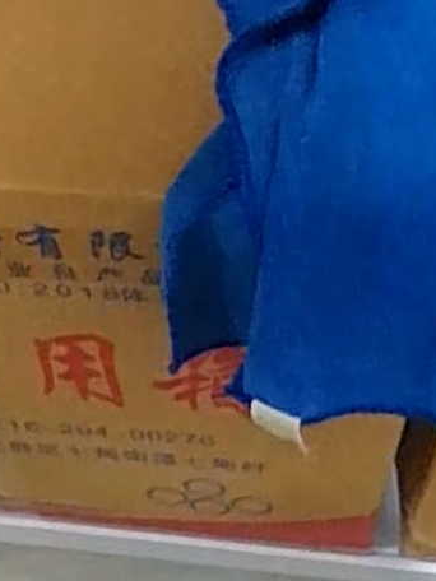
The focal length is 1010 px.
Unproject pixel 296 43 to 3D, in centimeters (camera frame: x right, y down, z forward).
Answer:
(3.7, -11.6, 47.1)

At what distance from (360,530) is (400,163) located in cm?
43.5

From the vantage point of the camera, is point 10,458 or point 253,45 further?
point 10,458

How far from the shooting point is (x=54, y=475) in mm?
747

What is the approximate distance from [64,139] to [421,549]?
0.48 meters

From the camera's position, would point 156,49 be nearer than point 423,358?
No

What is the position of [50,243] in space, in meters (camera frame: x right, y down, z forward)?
(-0.083, -0.023, 0.494)

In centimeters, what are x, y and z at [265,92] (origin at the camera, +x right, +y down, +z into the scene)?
(2.2, -9.2, 46.8)

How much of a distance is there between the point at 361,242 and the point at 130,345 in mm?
184

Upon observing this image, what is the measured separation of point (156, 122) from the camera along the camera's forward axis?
48.2 cm

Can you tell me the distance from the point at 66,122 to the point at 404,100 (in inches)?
6.49

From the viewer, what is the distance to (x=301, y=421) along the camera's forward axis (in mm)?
503

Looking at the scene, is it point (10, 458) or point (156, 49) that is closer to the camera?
point (156, 49)

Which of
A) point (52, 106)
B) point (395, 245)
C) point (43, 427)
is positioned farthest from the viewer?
point (43, 427)

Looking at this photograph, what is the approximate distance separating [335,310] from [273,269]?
0.112 ft

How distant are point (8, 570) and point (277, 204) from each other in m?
0.66

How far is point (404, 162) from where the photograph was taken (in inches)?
17.05

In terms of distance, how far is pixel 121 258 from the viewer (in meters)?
0.50

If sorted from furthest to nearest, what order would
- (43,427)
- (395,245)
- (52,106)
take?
(43,427)
(52,106)
(395,245)

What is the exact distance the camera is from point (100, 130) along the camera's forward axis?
48.7cm

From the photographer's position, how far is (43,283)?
527 millimetres

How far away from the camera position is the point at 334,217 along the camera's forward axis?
44.4 centimetres

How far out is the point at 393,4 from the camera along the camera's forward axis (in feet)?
1.49
